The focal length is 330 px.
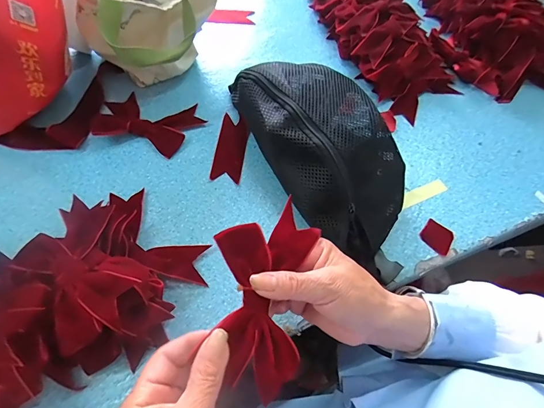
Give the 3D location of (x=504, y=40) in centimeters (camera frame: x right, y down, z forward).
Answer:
(35.0, -24.8, 51.2)

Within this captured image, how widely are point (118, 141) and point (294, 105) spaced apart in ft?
0.789

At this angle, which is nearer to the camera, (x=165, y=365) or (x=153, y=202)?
(x=165, y=365)

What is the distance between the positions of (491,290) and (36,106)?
0.548 m

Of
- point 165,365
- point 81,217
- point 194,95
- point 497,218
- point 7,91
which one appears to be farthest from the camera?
point 194,95

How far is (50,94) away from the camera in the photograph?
1.269 feet

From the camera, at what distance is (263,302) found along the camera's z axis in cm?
25.1

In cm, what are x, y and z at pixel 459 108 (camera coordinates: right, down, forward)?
(27.5, -14.1, 49.5)

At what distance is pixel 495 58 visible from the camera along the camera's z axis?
0.538m

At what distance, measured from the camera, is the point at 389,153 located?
0.377m

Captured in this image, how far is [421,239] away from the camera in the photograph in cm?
38.5

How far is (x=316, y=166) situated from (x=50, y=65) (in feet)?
1.045

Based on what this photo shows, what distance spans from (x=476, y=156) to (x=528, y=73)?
0.614ft

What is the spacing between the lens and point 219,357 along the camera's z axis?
22.1 cm

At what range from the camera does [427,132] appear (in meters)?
0.467

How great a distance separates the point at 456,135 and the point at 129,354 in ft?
1.600

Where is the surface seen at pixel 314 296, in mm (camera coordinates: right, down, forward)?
(32, 70, 250)

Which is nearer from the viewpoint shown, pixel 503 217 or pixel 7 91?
pixel 7 91

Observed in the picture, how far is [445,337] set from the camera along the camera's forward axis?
0.280 metres

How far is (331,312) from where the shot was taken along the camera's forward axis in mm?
253

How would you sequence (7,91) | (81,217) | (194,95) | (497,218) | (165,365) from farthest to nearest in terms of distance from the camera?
(194,95) > (497,218) > (7,91) > (81,217) > (165,365)

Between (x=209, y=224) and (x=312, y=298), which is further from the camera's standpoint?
(x=209, y=224)

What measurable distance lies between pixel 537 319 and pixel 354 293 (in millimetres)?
182
